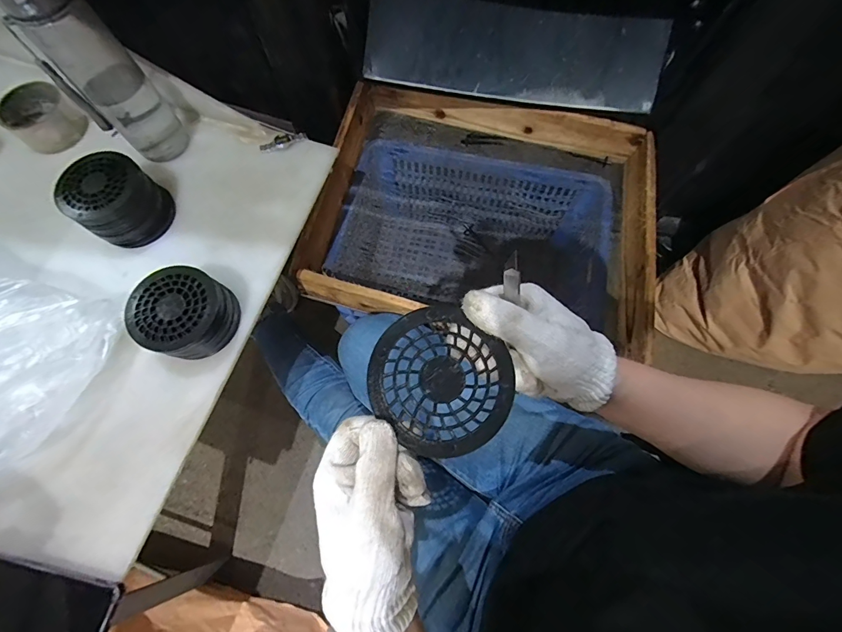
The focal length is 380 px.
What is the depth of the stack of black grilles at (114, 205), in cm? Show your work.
Edges: (68, 166), (166, 231)
Real size: about 15.2 cm
Size in the image = sqrt((166 - 68)^2 + (231 - 166)^2) = 118 px
Distance from the camera = focal length * real size / size in the image = 380 * 15.2 / 118 = 48.9 cm
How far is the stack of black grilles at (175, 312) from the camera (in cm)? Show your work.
Edges: (124, 312), (241, 312)
Real size: about 13.7 cm
Size in the image = 241 - 124 = 117 px
Distance from the camera = focal length * real size / size in the image = 380 * 13.7 / 117 = 44.5 cm
